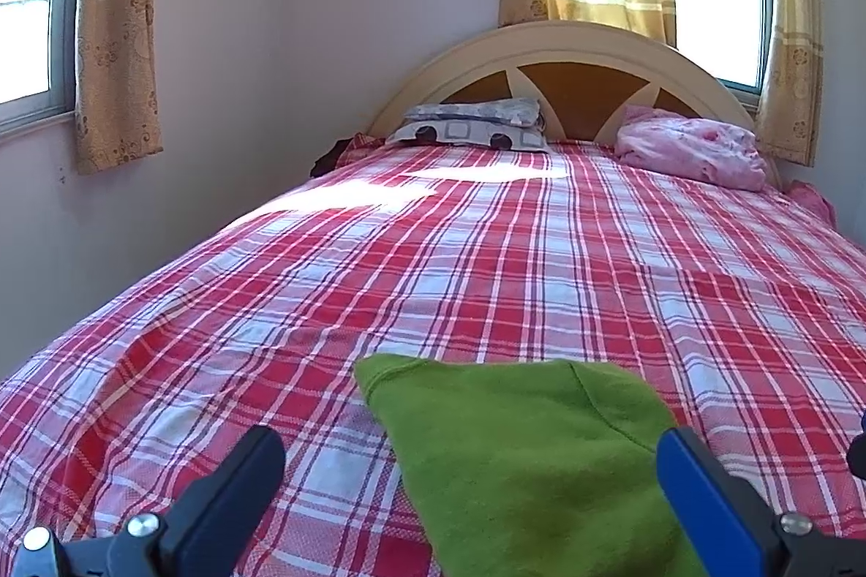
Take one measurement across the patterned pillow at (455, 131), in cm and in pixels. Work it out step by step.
Physical size ≈ 54.0 cm
Opposite edges: (398, 128), (544, 138)
Size in the image = √((544 − 398)² + (138 − 128)²) = 146 px
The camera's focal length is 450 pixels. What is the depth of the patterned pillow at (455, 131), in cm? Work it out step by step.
Depth = focal length × physical size ÷ size in the image = 450 × 54.0 ÷ 146 = 166.4 cm
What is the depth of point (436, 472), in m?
0.247
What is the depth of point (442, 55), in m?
1.753
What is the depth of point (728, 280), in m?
0.609
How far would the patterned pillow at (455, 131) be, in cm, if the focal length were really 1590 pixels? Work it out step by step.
Depth = focal length × physical size ÷ size in the image = 1590 × 54.0 ÷ 146 = 588.1 cm
